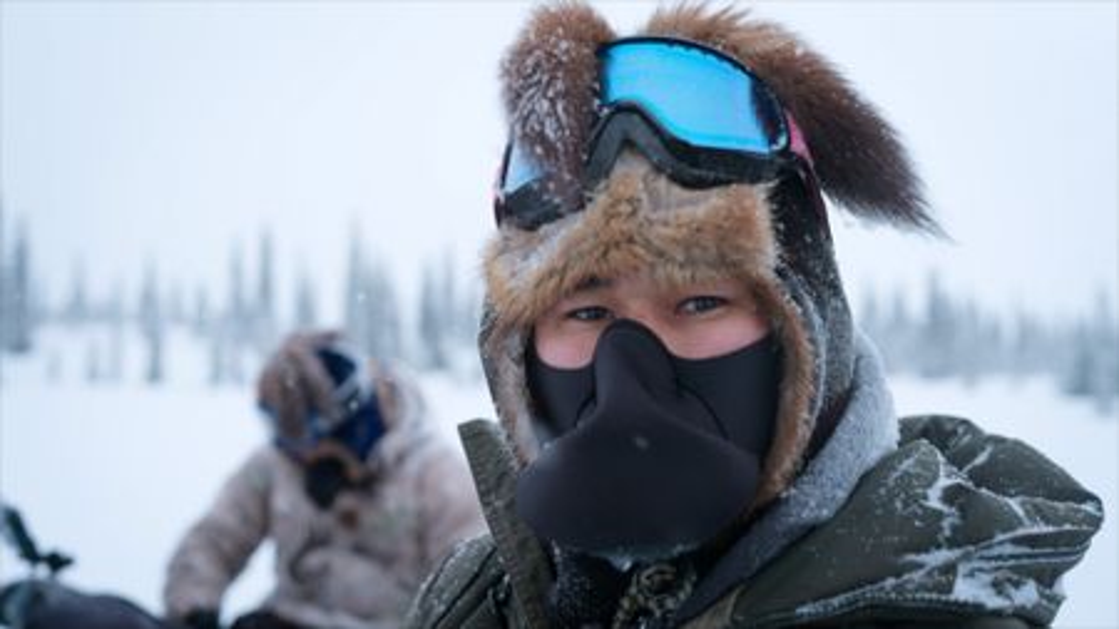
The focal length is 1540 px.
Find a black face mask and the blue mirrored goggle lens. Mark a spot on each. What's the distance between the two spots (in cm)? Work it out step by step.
Black face mask: pixel (647, 446), depth ≈ 80.1 cm
Blue mirrored goggle lens: pixel (692, 95), depth ≈ 89.8 cm
Offset across the image ≈ 19.9 cm
Depth offset = 89.8 - 80.1 = 9.7 cm
Distance = √(offset across the image² + depth offset²) = √(19.9² + 9.7²) = 22.1 cm
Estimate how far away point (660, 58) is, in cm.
91.2
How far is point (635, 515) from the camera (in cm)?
79.4
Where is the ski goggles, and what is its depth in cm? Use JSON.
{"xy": [667, 128], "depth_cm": 86.9}
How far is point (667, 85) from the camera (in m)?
0.91
